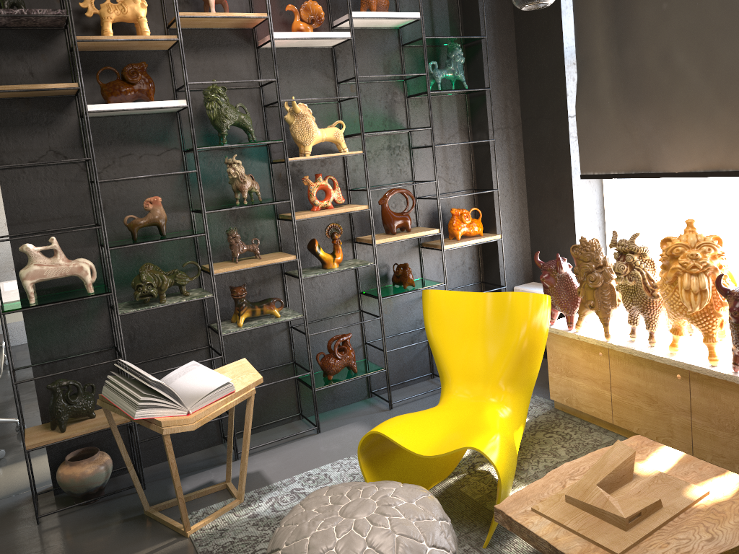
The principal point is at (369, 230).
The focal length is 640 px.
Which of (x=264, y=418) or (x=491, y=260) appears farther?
(x=491, y=260)

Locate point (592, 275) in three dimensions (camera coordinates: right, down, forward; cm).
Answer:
(114, 23, 326)

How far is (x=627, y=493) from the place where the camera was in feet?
7.44

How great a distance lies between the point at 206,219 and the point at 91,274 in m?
0.68

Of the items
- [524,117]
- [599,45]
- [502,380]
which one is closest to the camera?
[502,380]

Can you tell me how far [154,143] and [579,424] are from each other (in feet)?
9.19

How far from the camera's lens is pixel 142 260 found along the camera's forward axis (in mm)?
3493

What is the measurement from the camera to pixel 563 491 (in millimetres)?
2323

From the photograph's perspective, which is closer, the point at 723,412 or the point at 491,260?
the point at 723,412

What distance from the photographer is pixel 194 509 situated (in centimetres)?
308

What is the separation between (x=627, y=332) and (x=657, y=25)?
5.43 feet

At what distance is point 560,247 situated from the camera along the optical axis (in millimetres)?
4336

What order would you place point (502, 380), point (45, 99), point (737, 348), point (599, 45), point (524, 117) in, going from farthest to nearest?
1. point (524, 117)
2. point (599, 45)
3. point (45, 99)
4. point (502, 380)
5. point (737, 348)

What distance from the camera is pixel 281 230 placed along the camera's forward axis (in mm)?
3872

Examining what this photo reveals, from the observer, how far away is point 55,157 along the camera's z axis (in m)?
3.26

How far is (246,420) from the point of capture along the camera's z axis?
10.0ft

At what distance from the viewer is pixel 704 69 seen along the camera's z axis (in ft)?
10.7

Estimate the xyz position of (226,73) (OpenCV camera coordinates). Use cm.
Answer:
(-82, -90, 366)

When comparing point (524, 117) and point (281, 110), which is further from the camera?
point (524, 117)

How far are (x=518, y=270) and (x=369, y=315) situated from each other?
3.77 feet

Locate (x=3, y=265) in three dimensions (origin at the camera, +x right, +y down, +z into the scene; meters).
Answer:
(-1.86, 0.17, 3.23)

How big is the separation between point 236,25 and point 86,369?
6.72ft

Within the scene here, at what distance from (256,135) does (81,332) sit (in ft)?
4.74
